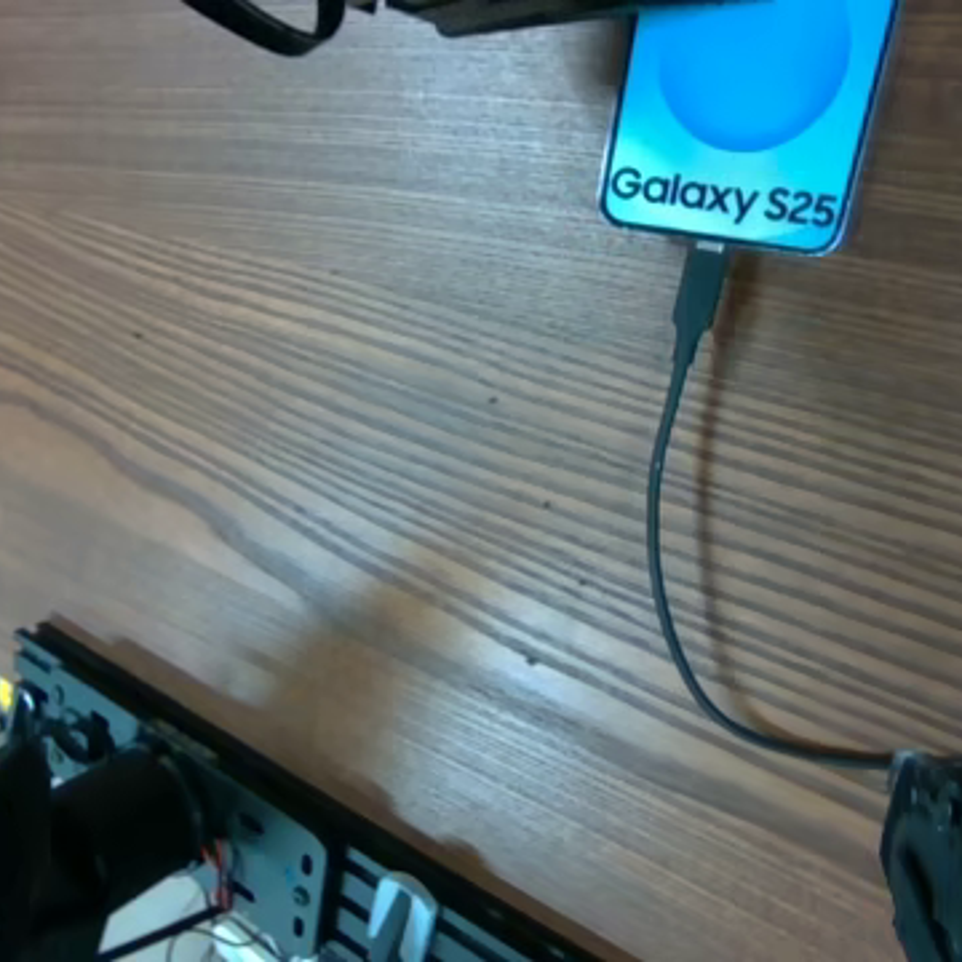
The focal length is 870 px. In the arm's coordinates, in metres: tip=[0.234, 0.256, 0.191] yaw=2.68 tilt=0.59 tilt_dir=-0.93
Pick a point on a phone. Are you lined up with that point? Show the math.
Phone: pixel (754, 76)
Spot straight below the gripper: (813, 497)
Gap right in the image ≈ -0.022 m
Gap up in the image ≈ 0.123 m
Image right, in the arm's axes = (cos(yaw), sin(yaw)) = (cos(2.68), sin(2.68)) = (-0.895, 0.445)
Image up, in the arm's axes = (-sin(yaw), cos(yaw)) = (-0.445, -0.895)
Move = gap right · image right + gap up · image up = -0.022 · (-0.895, 0.445) + 0.123 · (-0.445, -0.895) = (-0.035, -0.120) m
New position = tip + move = (0.234, 0.256) + (-0.035, -0.120) = (0.199, 0.136) m
Distance to move = √((-0.035)² + (-0.120)²) = 0.125 m
Lined up (within 0.02 m)? 0.125 ≥ 0.02, so no
